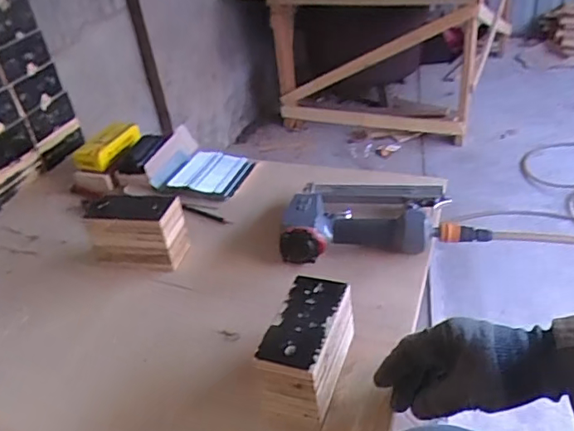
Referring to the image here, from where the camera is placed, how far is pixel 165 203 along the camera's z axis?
685mm

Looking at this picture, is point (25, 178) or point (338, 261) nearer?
point (338, 261)

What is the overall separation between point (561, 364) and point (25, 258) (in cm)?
70.4

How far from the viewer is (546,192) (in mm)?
1589

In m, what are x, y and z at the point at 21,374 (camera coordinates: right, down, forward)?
(-0.303, 0.181, 0.603)

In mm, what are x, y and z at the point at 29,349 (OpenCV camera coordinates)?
(-308, 160, 630)

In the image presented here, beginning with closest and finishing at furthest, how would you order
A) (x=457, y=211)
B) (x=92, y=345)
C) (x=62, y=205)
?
(x=92, y=345) → (x=62, y=205) → (x=457, y=211)

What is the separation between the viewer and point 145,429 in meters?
0.528

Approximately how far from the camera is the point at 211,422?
52.6 cm

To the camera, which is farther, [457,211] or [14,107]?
[457,211]

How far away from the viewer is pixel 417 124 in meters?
1.729

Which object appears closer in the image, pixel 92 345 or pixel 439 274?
pixel 92 345

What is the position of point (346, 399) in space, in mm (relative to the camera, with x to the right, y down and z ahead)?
(58, 179, 514)

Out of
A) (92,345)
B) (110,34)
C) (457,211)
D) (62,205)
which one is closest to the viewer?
(92,345)

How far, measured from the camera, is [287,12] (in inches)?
61.79

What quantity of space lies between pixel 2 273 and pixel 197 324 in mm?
324

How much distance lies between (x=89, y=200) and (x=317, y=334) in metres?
0.507

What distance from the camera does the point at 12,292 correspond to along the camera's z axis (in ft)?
2.343

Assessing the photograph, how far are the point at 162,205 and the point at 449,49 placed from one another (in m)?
1.369

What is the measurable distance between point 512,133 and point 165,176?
1.320 m

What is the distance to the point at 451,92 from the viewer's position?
2.095 m

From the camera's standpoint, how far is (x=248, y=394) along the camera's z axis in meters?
0.542

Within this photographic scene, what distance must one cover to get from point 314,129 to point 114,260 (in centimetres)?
122.8
